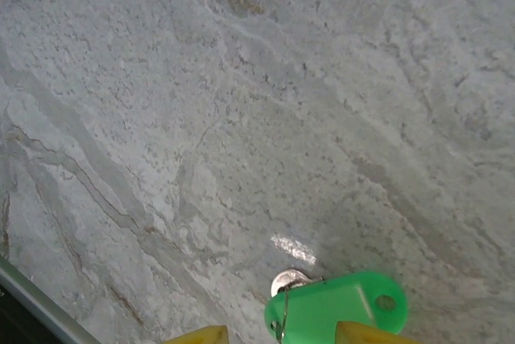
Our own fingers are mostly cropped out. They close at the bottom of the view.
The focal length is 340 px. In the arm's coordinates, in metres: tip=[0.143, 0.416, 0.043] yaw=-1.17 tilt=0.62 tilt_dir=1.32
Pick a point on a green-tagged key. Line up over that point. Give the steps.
Green-tagged key: pixel (304, 311)
Going straight down, the gripper lands at: (313, 314)
Error right in the picture ≈ -0.003 m
Error up in the picture ≈ 0.000 m
Picture right, in the arm's axes = (cos(yaw), sin(yaw)) = (cos(-1.17), sin(-1.17)) = (0.390, -0.921)
Picture up, in the arm's axes = (-sin(yaw), cos(yaw)) = (0.921, 0.390)
Move = error right * picture right + error up * picture up = -0.003 * (0.390, -0.921) + 0.000 * (0.921, 0.390) = (-0.001, 0.003) m
Target = tip + move = (0.143, 0.416) + (-0.001, 0.003) = (0.142, 0.419) m
Distance to move = sqrt((-0.001)^2 + 0.003^2) = 0.003 m
Lined up before moving (within 0.02 m)? 0.003 < 0.02, so yes
